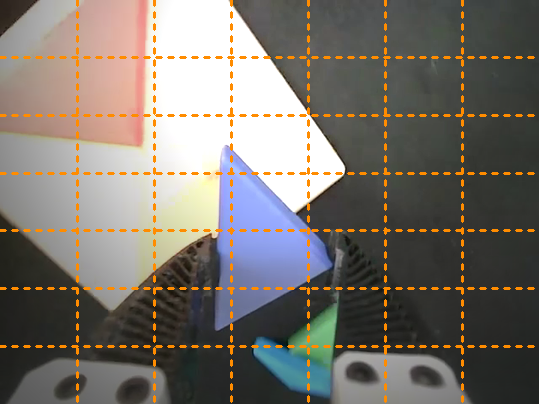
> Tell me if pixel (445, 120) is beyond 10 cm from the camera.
yes
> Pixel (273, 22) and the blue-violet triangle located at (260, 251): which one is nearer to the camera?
the blue-violet triangle located at (260, 251)
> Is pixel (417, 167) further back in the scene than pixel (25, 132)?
yes
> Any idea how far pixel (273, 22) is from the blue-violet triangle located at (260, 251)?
9.4 cm
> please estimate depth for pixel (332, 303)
19.9 cm
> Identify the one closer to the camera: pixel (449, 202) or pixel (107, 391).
pixel (107, 391)
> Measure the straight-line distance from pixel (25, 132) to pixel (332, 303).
16.1 cm
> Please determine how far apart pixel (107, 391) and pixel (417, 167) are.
15.8 cm
